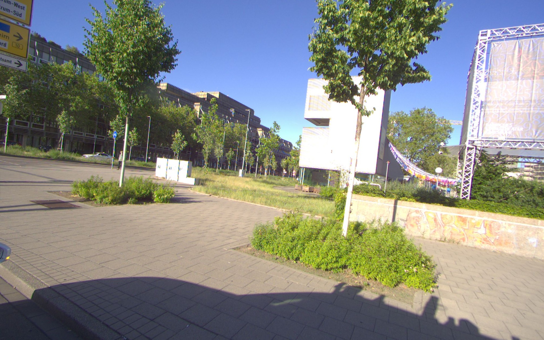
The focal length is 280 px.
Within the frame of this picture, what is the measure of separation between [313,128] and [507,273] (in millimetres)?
31008

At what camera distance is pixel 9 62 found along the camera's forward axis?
908 centimetres

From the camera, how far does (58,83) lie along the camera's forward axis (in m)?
51.2

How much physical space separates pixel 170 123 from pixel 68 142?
22.8 m

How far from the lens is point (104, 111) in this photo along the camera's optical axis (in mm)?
56772

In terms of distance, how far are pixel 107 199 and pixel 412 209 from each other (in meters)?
8.50

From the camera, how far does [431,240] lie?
776 cm

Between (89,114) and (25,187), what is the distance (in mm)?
54362

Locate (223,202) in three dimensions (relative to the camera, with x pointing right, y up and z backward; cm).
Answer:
(-186, -88, -1040)

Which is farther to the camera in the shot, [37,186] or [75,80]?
[75,80]

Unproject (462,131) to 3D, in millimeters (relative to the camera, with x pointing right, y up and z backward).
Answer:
(11655, 2744, -17206)

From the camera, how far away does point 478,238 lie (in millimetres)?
7308

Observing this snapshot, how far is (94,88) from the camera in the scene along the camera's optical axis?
5201 cm

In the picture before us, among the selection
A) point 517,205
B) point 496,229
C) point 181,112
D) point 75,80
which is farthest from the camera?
point 181,112

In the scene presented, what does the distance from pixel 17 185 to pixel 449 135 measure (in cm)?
8202

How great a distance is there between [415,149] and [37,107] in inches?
2994

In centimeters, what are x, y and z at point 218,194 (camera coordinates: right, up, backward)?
(-238, -71, -1212)

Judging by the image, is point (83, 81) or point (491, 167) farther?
point (83, 81)

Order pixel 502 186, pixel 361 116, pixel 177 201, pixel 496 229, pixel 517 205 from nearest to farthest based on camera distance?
pixel 361 116 < pixel 496 229 < pixel 177 201 < pixel 517 205 < pixel 502 186

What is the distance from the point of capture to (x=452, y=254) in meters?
6.28

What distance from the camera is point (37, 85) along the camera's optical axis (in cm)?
4636

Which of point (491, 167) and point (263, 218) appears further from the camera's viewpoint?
point (491, 167)

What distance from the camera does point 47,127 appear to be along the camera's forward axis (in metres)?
57.3
